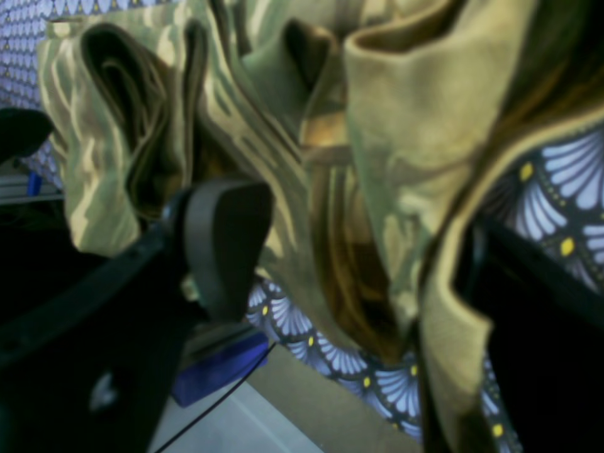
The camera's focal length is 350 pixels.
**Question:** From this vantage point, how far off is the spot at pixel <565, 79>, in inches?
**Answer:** roughly 3.2 in

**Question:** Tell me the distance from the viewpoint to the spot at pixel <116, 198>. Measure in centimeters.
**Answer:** roughly 22.4 cm

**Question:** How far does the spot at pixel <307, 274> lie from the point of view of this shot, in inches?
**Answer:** roughly 6.4 in

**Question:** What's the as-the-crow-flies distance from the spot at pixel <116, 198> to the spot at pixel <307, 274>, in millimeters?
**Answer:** roughly 137 mm

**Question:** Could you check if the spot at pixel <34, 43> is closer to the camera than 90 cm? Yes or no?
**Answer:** yes

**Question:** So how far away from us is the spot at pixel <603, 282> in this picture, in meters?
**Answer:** roughly 0.097 m

